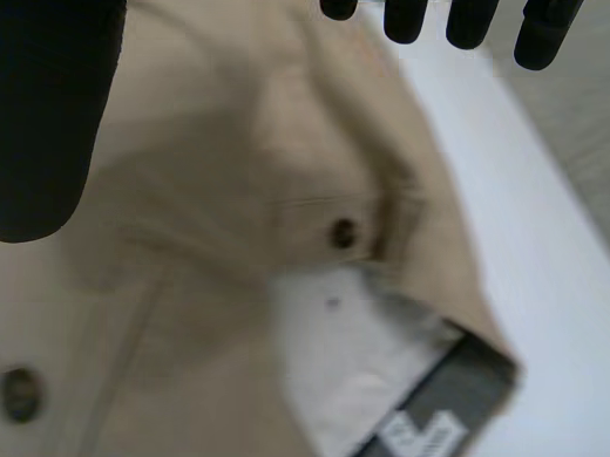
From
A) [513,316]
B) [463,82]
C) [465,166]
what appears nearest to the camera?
[513,316]

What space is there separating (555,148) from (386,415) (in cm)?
49.8

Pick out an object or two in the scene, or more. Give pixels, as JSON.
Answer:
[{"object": "dark button", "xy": [345, 233]}, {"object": "grey label band", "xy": [419, 431]}]

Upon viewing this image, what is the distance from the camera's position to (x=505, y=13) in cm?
66.5

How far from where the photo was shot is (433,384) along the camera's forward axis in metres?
0.325

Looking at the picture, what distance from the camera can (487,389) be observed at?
0.350 m

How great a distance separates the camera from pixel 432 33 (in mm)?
702

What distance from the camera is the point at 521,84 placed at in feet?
2.148

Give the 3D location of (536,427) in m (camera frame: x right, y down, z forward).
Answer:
(0.188, 0.161, 0.374)

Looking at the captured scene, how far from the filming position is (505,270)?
488mm

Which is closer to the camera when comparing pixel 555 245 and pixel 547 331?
pixel 547 331

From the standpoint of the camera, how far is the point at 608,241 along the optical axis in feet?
1.910

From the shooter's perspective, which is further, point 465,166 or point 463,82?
point 463,82

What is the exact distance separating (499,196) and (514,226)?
45mm

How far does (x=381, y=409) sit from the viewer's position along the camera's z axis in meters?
0.297

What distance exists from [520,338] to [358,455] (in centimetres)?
23.2

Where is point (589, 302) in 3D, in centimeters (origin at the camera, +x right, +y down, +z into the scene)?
(35.0, 9.1, 55.8)

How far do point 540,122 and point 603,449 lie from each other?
42.1 cm
